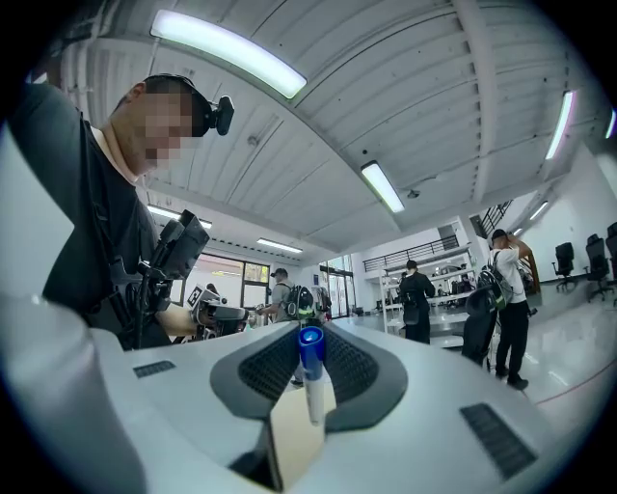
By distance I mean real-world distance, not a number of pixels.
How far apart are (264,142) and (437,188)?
281.2 cm

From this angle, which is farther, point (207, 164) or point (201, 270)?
point (201, 270)

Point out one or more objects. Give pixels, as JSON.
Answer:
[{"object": "marker", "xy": [310, 387]}]

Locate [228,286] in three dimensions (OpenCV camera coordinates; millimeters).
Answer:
(-2495, 1115, 3982)

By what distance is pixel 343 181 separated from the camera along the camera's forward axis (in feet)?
6.61

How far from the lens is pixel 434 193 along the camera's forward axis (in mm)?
2103

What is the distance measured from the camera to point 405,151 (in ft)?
4.79

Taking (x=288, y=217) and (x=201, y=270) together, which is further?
(x=201, y=270)

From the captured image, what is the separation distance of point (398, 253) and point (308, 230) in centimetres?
470.4

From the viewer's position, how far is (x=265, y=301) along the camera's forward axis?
4.60m

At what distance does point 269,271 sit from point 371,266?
4075mm

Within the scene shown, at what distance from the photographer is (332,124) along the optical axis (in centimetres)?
124.3

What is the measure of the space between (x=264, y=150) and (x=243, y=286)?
12.905 feet

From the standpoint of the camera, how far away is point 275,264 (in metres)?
4.92

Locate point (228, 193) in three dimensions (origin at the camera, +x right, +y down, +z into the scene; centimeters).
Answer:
(-133.6, -90.7, 211.5)

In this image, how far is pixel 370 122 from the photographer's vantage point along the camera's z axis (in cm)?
117.7

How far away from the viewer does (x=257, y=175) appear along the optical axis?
1.84 metres

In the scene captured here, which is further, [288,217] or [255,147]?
[288,217]
